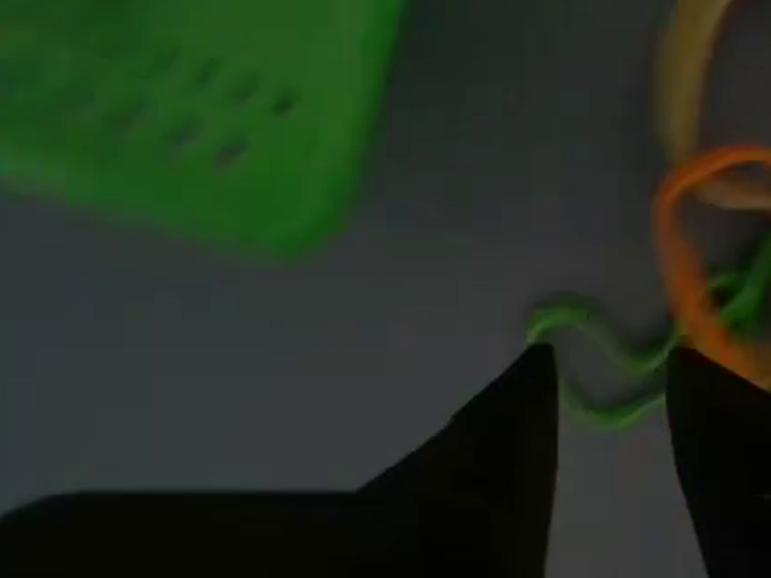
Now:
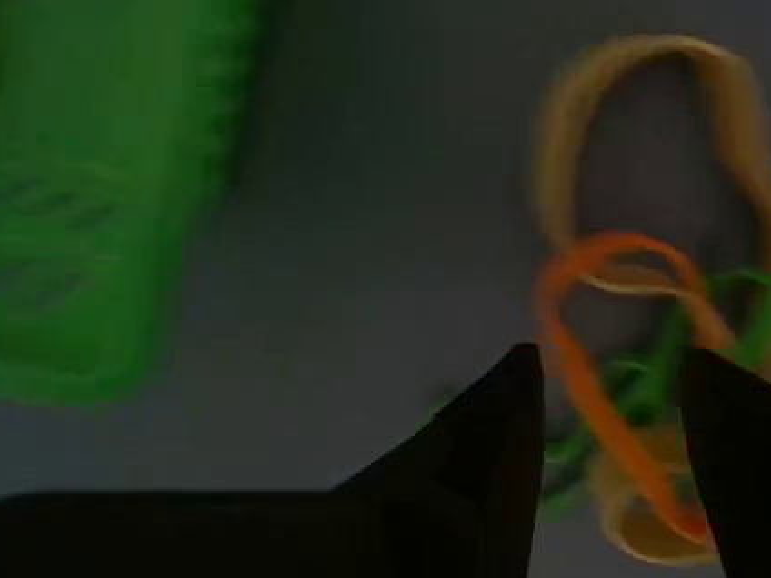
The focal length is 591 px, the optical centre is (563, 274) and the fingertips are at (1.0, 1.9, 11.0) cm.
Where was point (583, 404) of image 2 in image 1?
[686, 313]
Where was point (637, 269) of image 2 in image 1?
[751, 185]
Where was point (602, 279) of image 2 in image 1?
[715, 194]
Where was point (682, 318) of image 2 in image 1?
out of view
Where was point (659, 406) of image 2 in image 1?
[749, 323]
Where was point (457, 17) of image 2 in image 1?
out of view
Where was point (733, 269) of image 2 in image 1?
out of view
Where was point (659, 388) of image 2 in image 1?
[753, 304]
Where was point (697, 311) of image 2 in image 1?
out of view
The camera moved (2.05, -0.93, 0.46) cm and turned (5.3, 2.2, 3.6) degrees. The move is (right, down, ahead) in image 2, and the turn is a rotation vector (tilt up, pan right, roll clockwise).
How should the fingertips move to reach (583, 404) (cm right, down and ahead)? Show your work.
In image 1: (686, 313)
Lens distortion: small
Corrected for the turn = (686, 313) rotated by (-5.3, -2.2, -3.6) degrees = (668, 361)
Shift in x = 668 − 583 = 85 px
Pixels from centre = 668 − 563 = 105 px
Depth = (focal length × move right − pixels from centre × move ahead) / shift = (591 × 2.05 − 105 × 0.46) / 85 = (1211.55 − 48.3) / 85 = 1163.25 / 85 = 13.7 cm
Right of the camera = (x − centre x) × depth / focal length = (583 − 563) × 13.7 / 591 = 0.5 cm
Down from the camera = (y − centre y) × depth / focal length = (404 − 274) × 13.7 / 591 = 3.0 cm
Offset = (right, down, depth) − fingertips = (0.5, 3.0, 13.7) − (1.0, 1.9, 11.0) = (-0.5, 1.1, 2.7) cm
Between the fingers? no
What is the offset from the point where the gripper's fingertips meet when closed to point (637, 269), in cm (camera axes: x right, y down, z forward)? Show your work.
In image 1: (751, 185)
Lens distortion: small
Corrected for the turn = (751, 185) rotated by (-5.3, -2.2, -3.6) degrees = (720, 230)
Shift in x = 720 − 637 = 83 px
Pixels from centre = 720 − 563 = 157 px
Depth = (focal length × move right − pixels from centre × move ahead) / shift = (591 × 2.05 − 157 × 0.46) / 83 = (1211.55 − 72.22) / 83 = 1139.33 / 83 = 13.7 cm
Right of the camera = (x − centre x) × depth / focal length = (637 − 563) × 13.7 / 591 = 1.7 cm
Down from the camera = (y − centre y) × depth / focal length = (269 − 274) × 13.7 / 591 = -0.1 cm
Offset = (right, down, depth) − fingertips = (1.7, -0.1, 13.7) − (1.0, 1.9, 11.0) = (0.7, -2.0, 2.7) cm
Between the fingers? no
